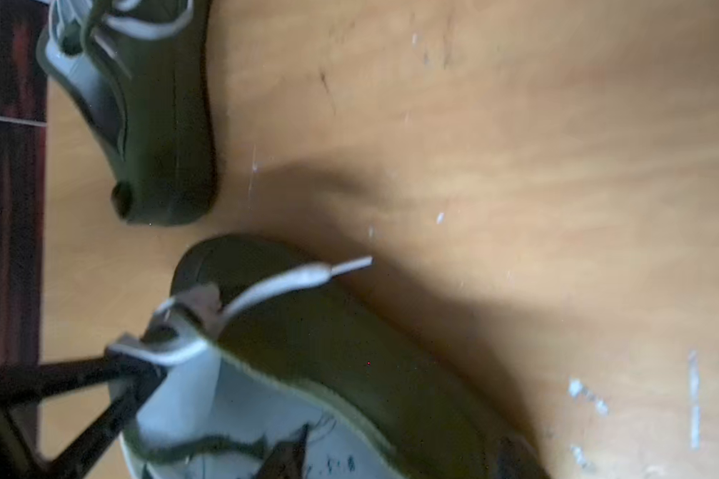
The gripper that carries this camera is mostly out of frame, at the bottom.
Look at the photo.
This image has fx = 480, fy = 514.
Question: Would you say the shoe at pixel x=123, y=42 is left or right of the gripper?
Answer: Pretty sure it's left.

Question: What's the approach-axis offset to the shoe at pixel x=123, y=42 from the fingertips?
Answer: Looks like 27.2 cm.

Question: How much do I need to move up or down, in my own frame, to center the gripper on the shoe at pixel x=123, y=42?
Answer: About 2.7 cm up.

